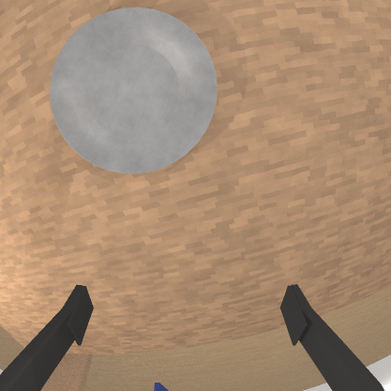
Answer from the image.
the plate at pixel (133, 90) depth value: 33.3cm
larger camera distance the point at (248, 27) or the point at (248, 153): the point at (248, 153)
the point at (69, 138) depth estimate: 34.0cm
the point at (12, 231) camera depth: 44.1cm
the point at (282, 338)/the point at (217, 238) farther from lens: the point at (282, 338)
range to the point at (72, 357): 151.1cm
